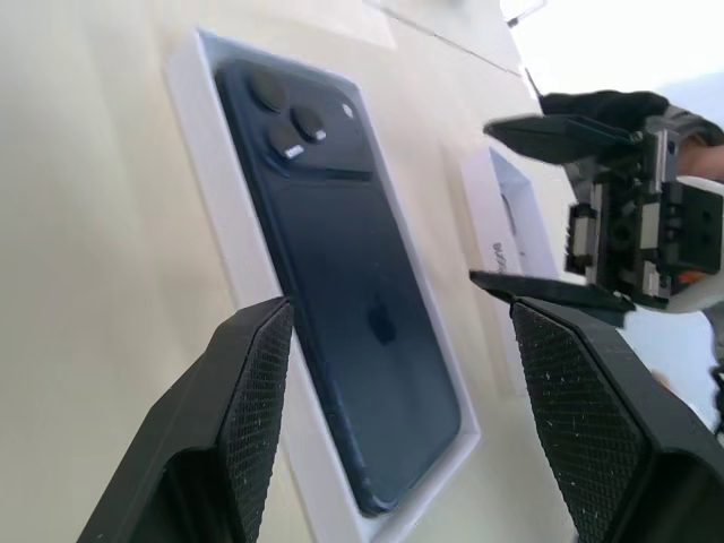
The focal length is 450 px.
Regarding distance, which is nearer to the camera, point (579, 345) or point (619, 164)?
point (579, 345)

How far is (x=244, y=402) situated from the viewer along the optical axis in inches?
2.66

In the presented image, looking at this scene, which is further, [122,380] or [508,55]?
[508,55]

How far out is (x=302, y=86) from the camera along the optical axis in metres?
0.199

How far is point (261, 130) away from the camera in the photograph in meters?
0.170

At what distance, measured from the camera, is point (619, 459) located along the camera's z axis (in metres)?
0.062

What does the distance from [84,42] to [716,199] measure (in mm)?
250

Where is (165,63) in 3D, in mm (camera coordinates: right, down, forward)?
(-74, -79, 166)

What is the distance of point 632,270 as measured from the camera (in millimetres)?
200

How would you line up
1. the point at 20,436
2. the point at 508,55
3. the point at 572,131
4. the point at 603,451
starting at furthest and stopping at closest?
the point at 508,55
the point at 572,131
the point at 20,436
the point at 603,451

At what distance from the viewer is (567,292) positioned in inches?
7.71

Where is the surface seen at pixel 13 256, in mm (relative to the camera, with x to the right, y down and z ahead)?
(-89, -4, 112)

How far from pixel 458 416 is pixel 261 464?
16.7 cm

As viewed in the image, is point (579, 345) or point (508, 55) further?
point (508, 55)

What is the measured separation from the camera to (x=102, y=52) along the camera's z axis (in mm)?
149

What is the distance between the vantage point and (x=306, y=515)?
0.148 meters

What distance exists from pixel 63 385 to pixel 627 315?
208 mm

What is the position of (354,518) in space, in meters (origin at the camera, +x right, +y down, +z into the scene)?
(-0.003, 0.078, 0.140)

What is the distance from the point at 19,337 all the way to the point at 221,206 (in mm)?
71

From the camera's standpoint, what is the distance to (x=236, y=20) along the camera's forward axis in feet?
0.664

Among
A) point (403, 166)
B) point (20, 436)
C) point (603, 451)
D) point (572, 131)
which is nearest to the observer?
point (603, 451)

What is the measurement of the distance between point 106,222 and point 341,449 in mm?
106

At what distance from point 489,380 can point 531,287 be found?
110 millimetres
